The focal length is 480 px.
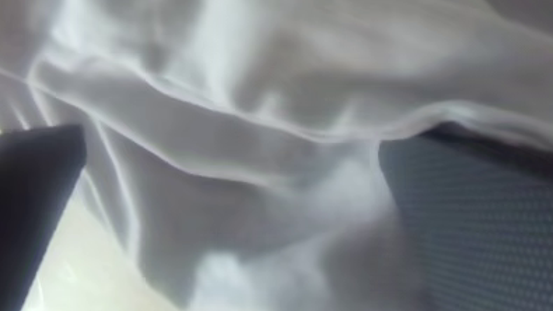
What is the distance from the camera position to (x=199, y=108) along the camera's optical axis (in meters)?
0.133

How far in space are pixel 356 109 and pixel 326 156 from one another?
0.068 ft

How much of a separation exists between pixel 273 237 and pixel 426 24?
7.5 centimetres

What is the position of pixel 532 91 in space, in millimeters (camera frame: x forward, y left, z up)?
(89, -53, 10)

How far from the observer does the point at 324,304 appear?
0.134 metres

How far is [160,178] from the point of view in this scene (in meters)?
0.153

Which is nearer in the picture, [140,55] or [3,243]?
[3,243]

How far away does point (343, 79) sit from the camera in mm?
106

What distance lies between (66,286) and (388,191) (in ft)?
0.827

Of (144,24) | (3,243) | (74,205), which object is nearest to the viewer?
(3,243)

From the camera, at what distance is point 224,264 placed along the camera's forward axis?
5.96 inches

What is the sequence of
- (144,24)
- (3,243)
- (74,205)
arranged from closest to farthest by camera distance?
(3,243)
(144,24)
(74,205)

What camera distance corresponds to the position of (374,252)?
0.124 m

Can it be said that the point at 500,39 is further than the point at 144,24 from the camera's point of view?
No

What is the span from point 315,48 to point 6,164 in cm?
6.9

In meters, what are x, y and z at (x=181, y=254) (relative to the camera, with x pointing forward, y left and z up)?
(0.158, 0.031, -0.034)

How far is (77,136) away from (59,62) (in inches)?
2.44

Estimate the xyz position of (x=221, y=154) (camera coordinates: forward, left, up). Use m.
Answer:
(0.135, 0.015, 0.000)

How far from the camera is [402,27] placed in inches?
3.75

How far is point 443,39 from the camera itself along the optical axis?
0.304ft

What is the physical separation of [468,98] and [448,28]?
15mm

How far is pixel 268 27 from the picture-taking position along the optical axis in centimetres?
10.8

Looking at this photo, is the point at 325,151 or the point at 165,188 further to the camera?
the point at 165,188
